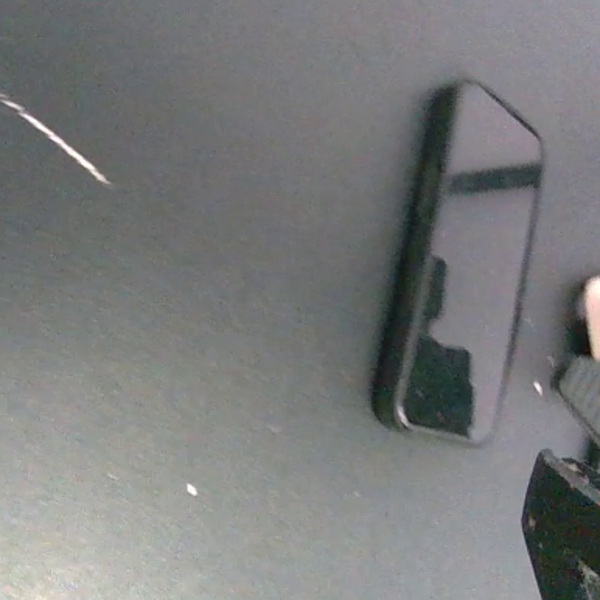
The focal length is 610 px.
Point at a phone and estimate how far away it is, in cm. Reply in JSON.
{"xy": [462, 277], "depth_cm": 25.3}
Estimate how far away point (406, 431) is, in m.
0.236
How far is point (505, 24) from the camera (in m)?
0.285
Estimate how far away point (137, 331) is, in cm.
17.8
